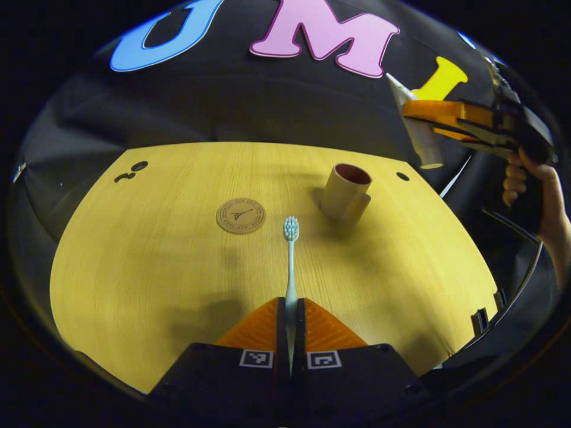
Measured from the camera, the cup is 313 mm away.
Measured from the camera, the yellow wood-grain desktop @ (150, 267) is 220 mm away.
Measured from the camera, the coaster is 332 mm away.
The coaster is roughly 90 mm across.
